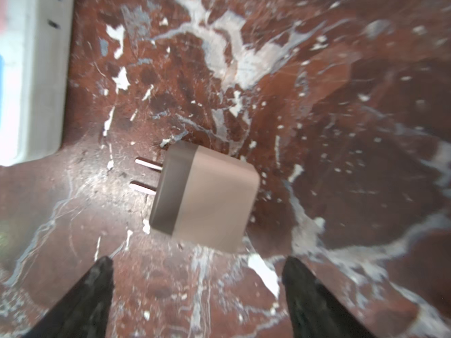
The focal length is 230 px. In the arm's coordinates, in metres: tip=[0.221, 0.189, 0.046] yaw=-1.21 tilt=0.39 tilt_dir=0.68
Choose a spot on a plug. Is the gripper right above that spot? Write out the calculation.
Plug: at (202, 199)
Spot straight below the gripper: (196, 245)
Error right in the image ≈ 0.004 m
Error up in the image ≈ 0.021 m
Image right, in the arm's axes = (cos(yaw), sin(yaw)) = (cos(-1.21), sin(-1.21)) = (0.353, -0.936)
Image up, in the arm's axes = (-sin(yaw), cos(yaw)) = (0.936, 0.353)
Move = error right × image right + error up × image up = 0.004 × (0.353, -0.936) + 0.021 × (0.936, 0.353) = (0.021, 0.004) m
New position = tip + move = (0.221, 0.189) + (0.021, 0.004) = (0.242, 0.193) m
Distance to move = √(0.021² + 0.004²) = 0.021 m
Lined up (within 0.02 m)? 0.021 ≥ 0.02, so no
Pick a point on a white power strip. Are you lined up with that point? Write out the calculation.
White power strip: at (44, 48)
Spot straight below the gripper: (196, 245)
Error right in the image ≈ -0.076 m
Error up in the image ≈ 0.090 m
Image right, in the arm's axes = (cos(yaw), sin(yaw)) = (cos(-1.21), sin(-1.21)) = (0.353, -0.936)
Image up, in the arm's axes = (-sin(yaw), cos(yaw)) = (0.936, 0.353)
Move = error right × image right + error up × image up = -0.076 × (0.353, -0.936) + 0.090 × (0.936, 0.353) = (0.057, 0.103) m
New position = tip + move = (0.221, 0.189) + (0.057, 0.103) = (0.278, 0.292) m
Distance to move = √(0.057² + 0.103²) = 0.118 m
Lined up (within 0.02 m)? 0.118 ≥ 0.02, so no
